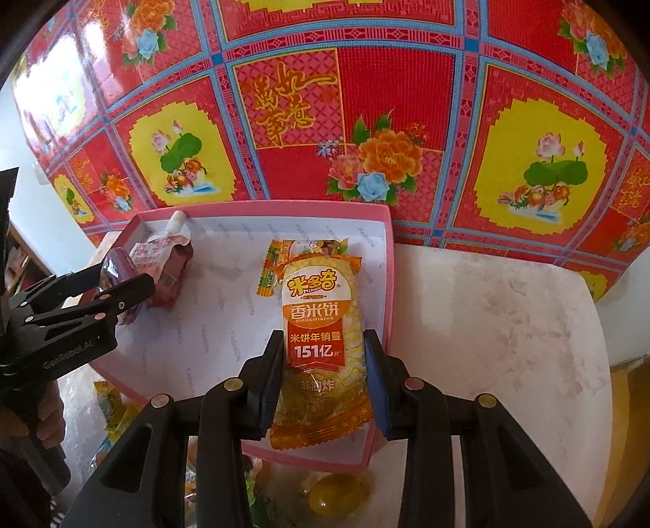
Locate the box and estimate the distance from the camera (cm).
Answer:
[388, 260], 15.1 cm

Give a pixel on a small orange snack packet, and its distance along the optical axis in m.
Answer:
[270,268], 0.165 m

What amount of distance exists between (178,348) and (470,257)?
237 mm

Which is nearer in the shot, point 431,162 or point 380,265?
point 431,162

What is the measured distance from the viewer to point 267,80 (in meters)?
0.11

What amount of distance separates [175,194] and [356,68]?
199 millimetres

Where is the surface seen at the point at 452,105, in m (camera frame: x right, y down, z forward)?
(0.072, -0.095, 0.104)

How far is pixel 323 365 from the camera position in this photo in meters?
0.10

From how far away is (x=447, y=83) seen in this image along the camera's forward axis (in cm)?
9.4

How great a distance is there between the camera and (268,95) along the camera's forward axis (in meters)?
0.12

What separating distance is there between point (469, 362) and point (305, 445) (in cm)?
10.7

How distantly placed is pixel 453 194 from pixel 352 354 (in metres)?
0.13

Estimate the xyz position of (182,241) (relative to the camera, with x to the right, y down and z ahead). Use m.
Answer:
(-0.124, -0.026, 0.190)

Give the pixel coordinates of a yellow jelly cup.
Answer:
[329, 493]

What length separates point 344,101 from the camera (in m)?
0.12

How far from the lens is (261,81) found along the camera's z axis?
0.12 metres

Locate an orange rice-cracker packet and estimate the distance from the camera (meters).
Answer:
(319, 337), 0.107 meters

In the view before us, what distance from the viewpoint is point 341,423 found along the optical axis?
9.3 centimetres

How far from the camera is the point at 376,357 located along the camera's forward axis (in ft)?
0.30

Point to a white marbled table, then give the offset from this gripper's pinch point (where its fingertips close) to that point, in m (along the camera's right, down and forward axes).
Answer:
(487, 325), offset (0.109, -0.001, 0.012)

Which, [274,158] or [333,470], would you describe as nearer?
[333,470]

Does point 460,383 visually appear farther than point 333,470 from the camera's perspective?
Yes
